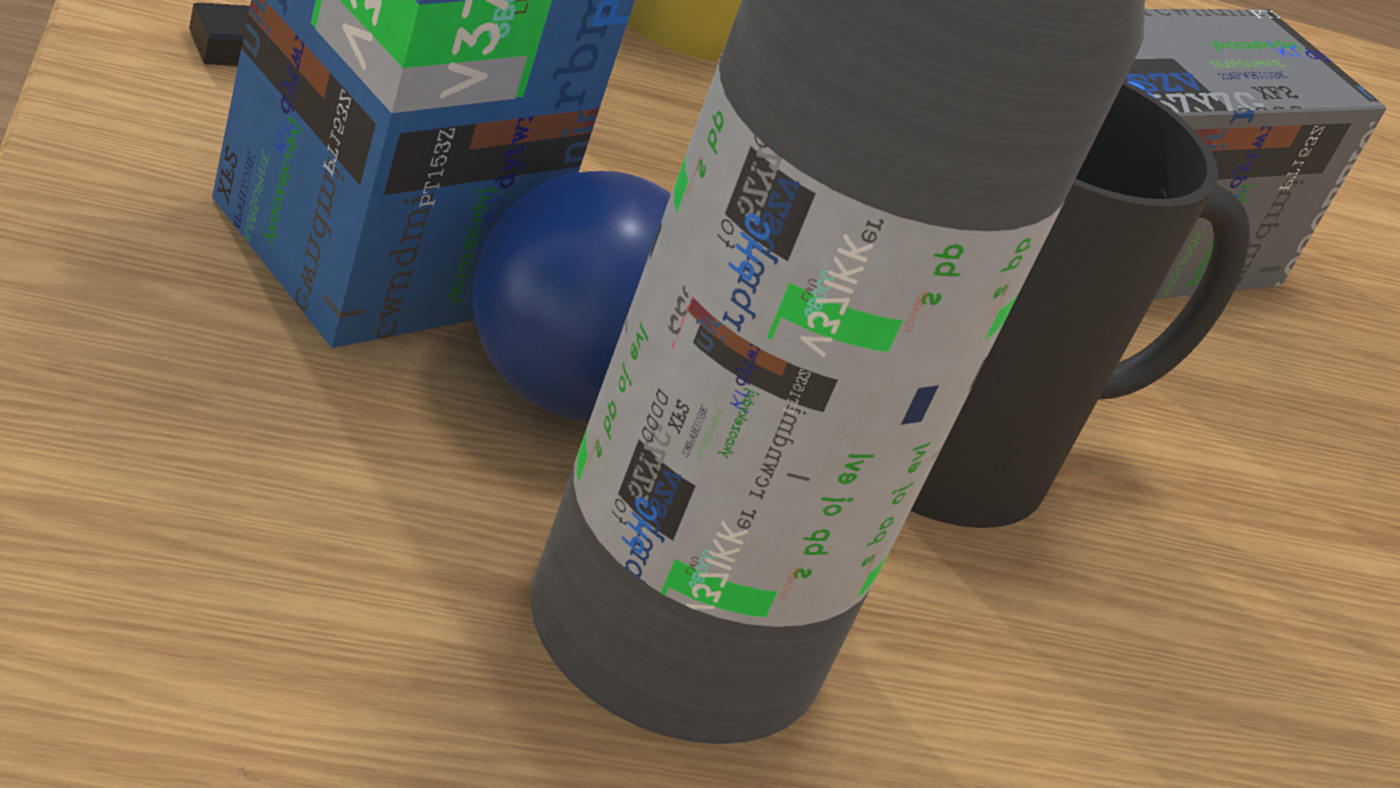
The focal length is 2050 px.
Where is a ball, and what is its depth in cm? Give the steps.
Position in the image: (565, 284)
Edge pixels: (515, 390), (594, 171)
Size in pixels = √((594 - 515)² + (390 - 171)²) = 233 px
True size ≈ 6.0 cm
Distance from the camera = focal length × true size / size in pixels = 2050 × 6.0 / 233 = 52.8 cm
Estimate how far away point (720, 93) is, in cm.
40.8
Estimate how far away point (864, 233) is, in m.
0.39
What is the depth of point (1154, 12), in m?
0.70
